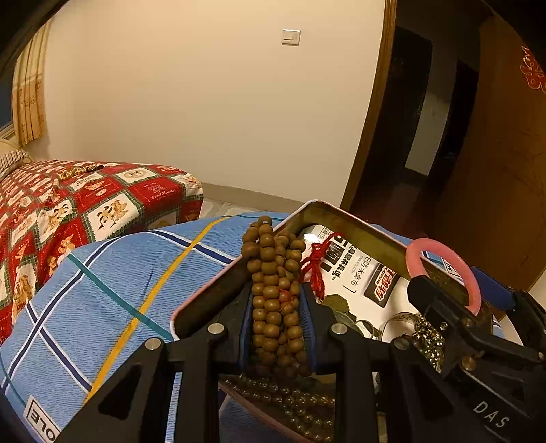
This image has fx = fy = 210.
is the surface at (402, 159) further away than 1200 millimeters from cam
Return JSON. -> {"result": true}
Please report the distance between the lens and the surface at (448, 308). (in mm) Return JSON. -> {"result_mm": 71}
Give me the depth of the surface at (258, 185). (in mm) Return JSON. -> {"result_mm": 1250}
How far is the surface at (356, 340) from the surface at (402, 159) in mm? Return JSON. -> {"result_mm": 2994}
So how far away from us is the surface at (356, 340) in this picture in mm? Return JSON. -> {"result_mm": 68}
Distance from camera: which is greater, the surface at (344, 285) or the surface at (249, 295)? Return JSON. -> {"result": "surface at (344, 285)"}
